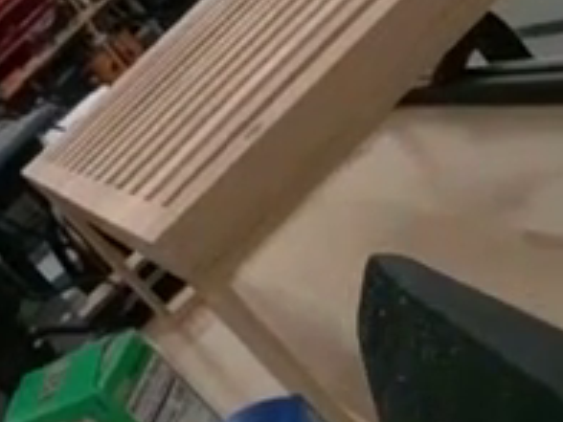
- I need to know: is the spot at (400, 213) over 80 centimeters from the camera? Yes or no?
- no
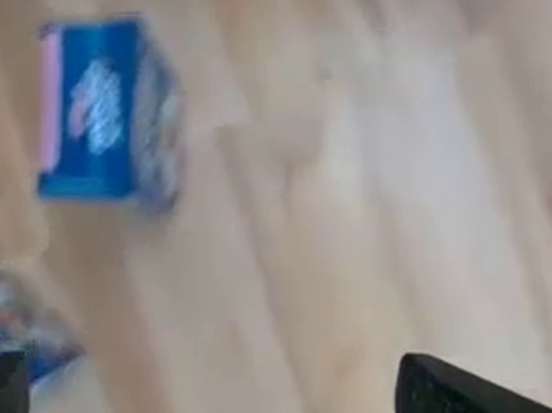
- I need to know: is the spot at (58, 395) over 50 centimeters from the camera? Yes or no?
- no
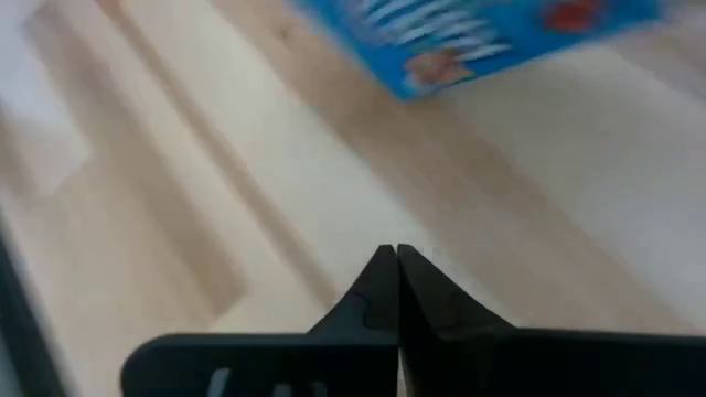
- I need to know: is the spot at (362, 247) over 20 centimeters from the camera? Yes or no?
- no
